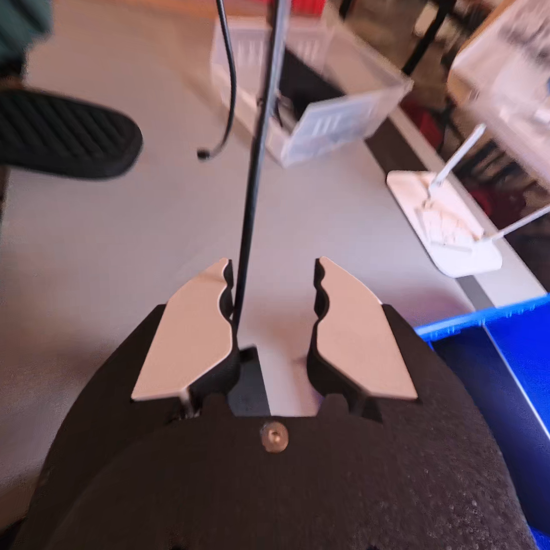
the blue bin at 506,342 rearward offset from the dark block at 247,381 - 3.8 inches
camera-to-grey table at 149,238 distance - 10.6 inches
estimated depth of pixel 7,98 - 11.2 inches
viewer distance to pixel 22,154 - 10.1 inches
pixel 389,456 vs pixel 419,329 nearer - pixel 389,456
pixel 22,154 ↔ the blue bin at 506,342 distance - 25.7 inches
3D dist the dark block at 247,381 to the grey table at 149,238 - 7.7 inches
